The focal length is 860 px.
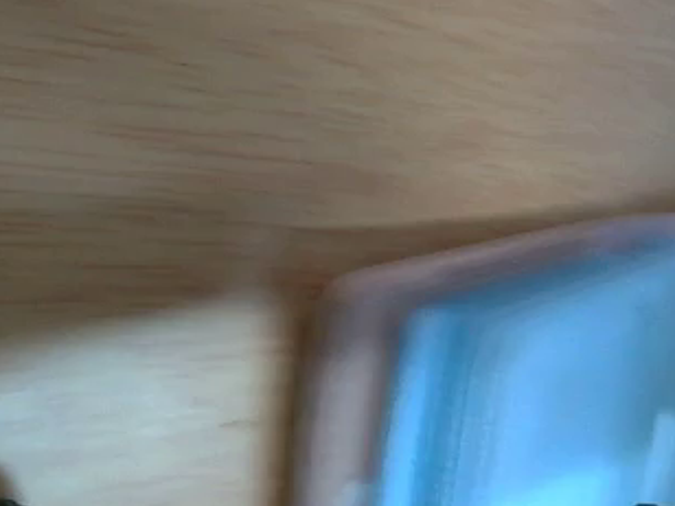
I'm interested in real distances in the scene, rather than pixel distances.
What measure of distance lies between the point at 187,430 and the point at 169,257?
0.078 feet

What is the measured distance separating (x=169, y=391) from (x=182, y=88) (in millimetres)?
37

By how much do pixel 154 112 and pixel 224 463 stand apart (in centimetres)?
4.8

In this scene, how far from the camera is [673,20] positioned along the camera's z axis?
0.149 meters

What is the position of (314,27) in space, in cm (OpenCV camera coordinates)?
(-0.3, -2.7, 10.2)

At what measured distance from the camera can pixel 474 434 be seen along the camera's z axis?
12.8 cm

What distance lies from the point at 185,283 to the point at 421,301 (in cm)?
3.7

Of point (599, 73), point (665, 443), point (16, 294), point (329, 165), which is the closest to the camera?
point (16, 294)

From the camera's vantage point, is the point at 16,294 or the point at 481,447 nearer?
the point at 16,294

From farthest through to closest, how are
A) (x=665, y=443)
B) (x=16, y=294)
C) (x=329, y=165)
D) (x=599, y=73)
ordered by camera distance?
(x=665, y=443) → (x=599, y=73) → (x=329, y=165) → (x=16, y=294)

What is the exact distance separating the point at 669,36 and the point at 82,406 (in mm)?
115

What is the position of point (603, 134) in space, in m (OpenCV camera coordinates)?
(0.045, -0.020, 0.146)

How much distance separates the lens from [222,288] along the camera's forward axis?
0.105 meters

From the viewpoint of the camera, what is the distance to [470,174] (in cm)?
12.8

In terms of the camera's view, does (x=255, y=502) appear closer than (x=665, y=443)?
Yes

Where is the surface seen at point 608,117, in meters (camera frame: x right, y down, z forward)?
(0.046, -0.023, 0.145)

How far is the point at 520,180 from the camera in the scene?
0.443 ft

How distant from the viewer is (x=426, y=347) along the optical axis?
0.391ft

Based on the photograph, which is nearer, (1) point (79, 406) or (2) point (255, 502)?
(1) point (79, 406)

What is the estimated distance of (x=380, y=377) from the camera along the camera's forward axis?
0.128 m

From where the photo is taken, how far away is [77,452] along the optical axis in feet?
0.324

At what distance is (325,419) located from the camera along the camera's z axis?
12.3 centimetres

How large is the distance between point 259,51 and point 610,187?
0.079m
